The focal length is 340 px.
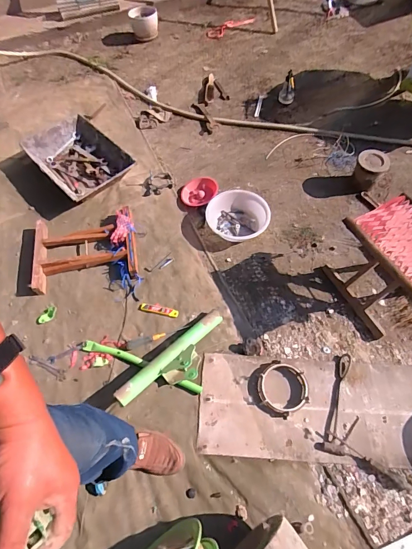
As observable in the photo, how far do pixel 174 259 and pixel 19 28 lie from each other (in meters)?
1.99

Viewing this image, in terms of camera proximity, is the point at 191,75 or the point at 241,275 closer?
the point at 241,275

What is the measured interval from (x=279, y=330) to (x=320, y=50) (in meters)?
1.52

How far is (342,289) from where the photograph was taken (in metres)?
1.20

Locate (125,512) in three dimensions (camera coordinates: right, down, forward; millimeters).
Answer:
(-216, 640, 915)

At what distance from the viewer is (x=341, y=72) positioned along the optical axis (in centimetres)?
170.6

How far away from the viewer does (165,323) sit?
3.880ft

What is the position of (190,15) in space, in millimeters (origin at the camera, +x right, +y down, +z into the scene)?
(-91, -1530, 2015)

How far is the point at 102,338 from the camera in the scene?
1174 millimetres

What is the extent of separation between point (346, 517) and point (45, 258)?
50.34 inches

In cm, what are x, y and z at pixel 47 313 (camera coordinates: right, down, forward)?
(-57.2, 13.9, 122.6)

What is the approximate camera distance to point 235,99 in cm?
169.6

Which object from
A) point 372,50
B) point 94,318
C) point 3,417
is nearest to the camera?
point 3,417

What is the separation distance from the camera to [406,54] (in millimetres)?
1676

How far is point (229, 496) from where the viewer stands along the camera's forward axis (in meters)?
0.93

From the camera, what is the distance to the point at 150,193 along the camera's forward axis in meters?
1.48

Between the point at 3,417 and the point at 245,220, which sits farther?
the point at 245,220

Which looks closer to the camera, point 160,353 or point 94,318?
point 160,353

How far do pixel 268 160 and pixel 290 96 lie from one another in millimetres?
393

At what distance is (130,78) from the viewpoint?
73.55 inches

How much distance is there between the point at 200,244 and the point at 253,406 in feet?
2.09

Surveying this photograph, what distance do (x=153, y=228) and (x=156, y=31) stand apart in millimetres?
1273

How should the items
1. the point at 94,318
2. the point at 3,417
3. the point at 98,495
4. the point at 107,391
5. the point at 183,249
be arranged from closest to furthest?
the point at 3,417, the point at 98,495, the point at 107,391, the point at 94,318, the point at 183,249
